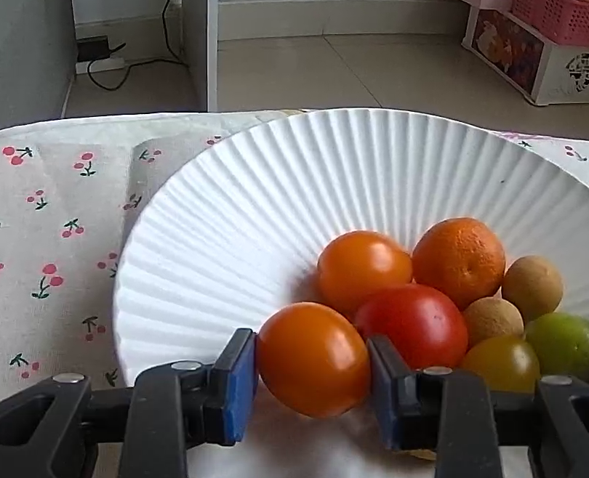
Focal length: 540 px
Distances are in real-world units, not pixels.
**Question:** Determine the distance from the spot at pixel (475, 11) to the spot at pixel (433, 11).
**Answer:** About 11.5 cm

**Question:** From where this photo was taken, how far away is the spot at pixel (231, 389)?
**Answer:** About 10.8 cm

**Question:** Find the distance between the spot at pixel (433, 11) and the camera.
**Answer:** About 125.4 cm

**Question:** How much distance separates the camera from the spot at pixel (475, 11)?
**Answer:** About 118.6 cm

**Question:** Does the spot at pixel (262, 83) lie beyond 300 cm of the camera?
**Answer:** No

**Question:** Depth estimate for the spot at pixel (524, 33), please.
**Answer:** About 104.6 cm

